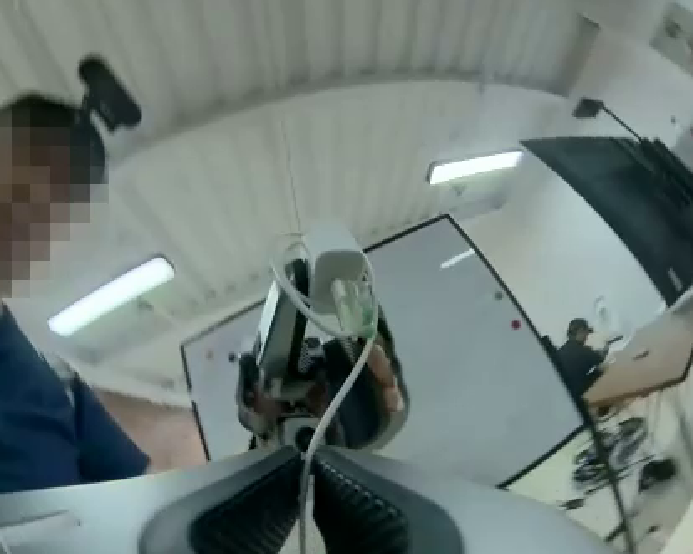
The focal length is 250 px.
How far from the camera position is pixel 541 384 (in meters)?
0.660

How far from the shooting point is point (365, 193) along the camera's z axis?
2.482m

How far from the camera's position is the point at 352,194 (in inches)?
94.97

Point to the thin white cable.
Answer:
(302, 519)

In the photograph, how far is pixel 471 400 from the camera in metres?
0.668

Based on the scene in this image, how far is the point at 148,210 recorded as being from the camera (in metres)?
1.493

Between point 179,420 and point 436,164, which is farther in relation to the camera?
point 179,420

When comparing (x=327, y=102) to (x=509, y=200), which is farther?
(x=509, y=200)

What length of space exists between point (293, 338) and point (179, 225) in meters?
2.061

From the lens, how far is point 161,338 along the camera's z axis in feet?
7.975

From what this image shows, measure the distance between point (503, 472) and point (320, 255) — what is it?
84.3cm

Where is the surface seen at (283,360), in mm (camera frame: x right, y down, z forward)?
(-43, 57, 163)

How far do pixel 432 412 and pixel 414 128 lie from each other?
87.74 inches

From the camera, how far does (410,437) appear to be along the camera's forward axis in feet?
2.081

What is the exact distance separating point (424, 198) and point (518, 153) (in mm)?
1095

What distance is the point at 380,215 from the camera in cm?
284.1

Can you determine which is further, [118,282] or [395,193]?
[395,193]

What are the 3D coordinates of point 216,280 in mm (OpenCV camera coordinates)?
(-1311, 3, 2378)
